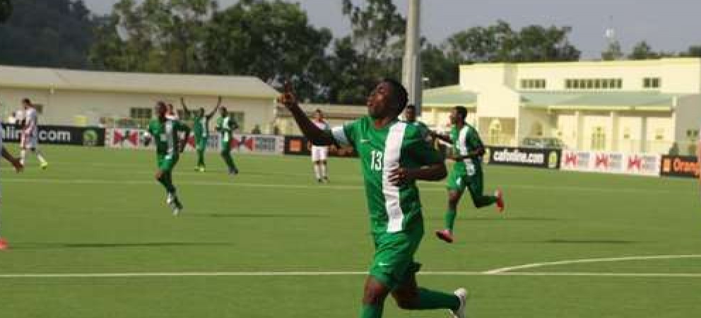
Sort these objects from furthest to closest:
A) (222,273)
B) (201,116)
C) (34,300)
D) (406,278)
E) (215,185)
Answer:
(201,116) > (215,185) > (222,273) > (34,300) > (406,278)

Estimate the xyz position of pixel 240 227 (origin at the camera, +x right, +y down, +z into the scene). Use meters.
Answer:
(-1.82, 1.13, 21.55)

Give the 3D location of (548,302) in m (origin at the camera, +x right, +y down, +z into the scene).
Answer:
(1.97, 1.43, 12.92)

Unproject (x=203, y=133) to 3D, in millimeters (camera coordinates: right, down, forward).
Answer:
(-4881, -859, 43322)

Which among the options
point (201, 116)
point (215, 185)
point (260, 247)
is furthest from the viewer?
point (201, 116)

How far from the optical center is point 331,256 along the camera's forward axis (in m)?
17.0

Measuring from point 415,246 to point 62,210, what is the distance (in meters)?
15.9

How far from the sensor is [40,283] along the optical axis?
13.4m

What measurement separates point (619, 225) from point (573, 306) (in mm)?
12623

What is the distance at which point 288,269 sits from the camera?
50.1ft

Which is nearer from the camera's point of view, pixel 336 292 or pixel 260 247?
pixel 336 292

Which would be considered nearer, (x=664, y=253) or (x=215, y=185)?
(x=664, y=253)

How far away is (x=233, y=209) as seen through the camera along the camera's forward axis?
25.8 meters

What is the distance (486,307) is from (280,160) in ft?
150

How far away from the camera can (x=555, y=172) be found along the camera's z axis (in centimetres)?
5678

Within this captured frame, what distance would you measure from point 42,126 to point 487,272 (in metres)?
53.7

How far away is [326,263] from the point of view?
1617cm

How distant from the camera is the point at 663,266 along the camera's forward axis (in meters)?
17.0

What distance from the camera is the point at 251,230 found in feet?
68.5

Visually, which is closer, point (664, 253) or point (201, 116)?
point (664, 253)

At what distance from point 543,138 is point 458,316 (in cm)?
6867

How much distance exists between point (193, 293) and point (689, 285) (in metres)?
5.72

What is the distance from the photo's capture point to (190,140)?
64682 mm
